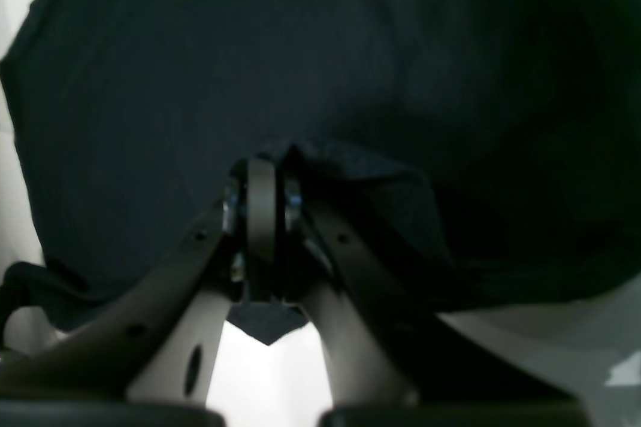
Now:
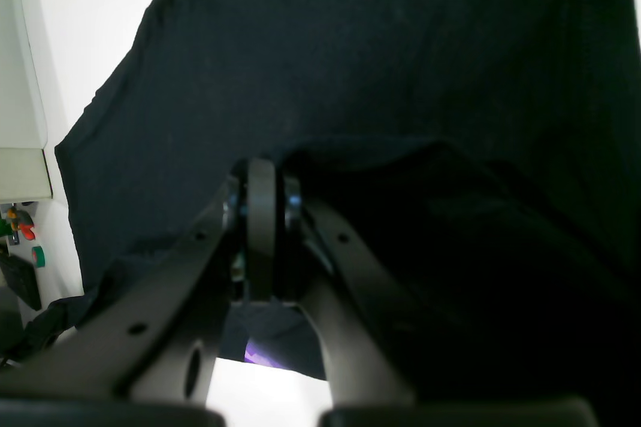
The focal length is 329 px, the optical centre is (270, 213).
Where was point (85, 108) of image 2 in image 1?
[30, 5]
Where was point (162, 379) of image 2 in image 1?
on the gripper
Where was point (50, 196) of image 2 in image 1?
out of view
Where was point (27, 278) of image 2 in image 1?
out of view
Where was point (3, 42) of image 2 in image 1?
out of view
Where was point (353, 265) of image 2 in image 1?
on the gripper
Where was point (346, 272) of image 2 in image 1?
on the gripper
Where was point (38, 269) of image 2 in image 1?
out of view
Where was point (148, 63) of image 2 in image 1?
out of view
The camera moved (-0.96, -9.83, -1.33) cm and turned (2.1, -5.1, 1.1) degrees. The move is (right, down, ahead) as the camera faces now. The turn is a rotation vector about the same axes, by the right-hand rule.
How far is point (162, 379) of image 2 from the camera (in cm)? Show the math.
Same point in image 1: it moves with the camera, so can't triangulate
Estimated depth ≈ 5.6 cm
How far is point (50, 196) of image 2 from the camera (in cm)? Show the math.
Same point in image 1: out of view, so can't triangulate
Estimated depth ≈ 69.3 cm
